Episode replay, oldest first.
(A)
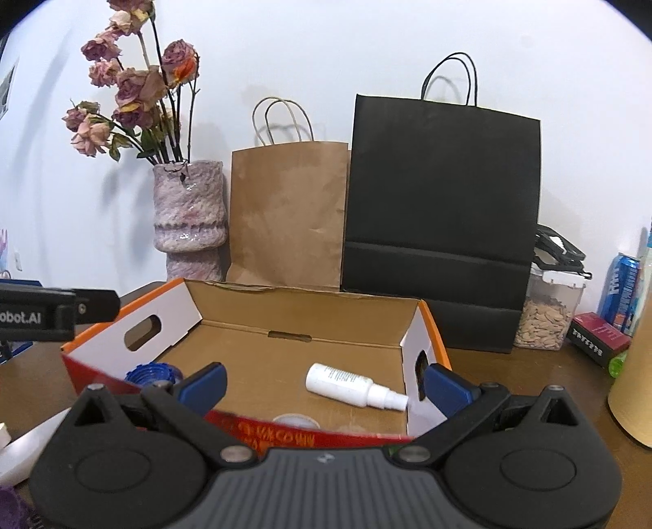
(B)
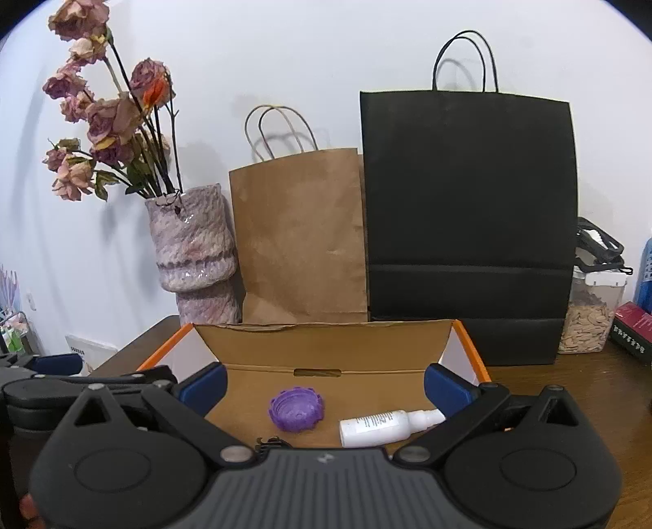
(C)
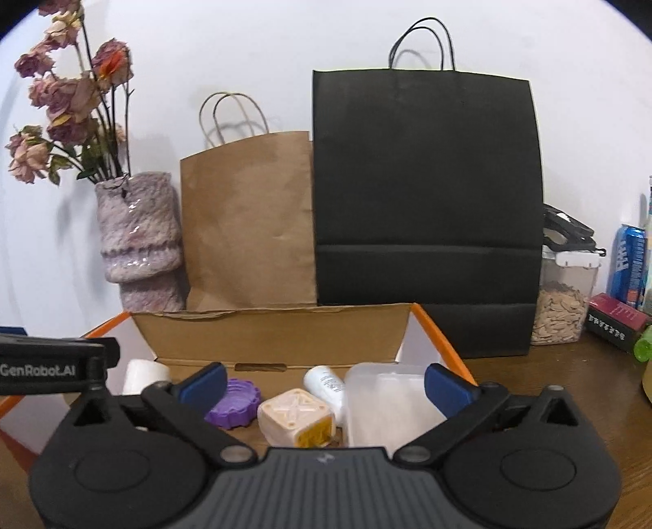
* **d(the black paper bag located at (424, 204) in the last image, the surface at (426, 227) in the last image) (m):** 0.024
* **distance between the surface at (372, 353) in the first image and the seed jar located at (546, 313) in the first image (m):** 0.266
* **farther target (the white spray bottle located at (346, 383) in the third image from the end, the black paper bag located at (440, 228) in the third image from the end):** black paper bag
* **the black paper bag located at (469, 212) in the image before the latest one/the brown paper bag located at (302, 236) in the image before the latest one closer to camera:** black paper bag
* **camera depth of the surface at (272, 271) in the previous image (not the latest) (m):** 0.436
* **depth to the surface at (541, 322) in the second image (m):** 0.302
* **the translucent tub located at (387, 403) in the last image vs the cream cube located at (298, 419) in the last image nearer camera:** translucent tub
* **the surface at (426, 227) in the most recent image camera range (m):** 0.294
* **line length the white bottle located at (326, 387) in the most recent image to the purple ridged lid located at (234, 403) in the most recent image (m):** 0.077
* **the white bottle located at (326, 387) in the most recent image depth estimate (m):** 0.234
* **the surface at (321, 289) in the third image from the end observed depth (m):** 0.453
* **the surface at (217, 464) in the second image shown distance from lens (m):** 0.052
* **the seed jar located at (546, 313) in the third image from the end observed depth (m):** 0.356
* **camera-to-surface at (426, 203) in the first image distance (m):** 0.353
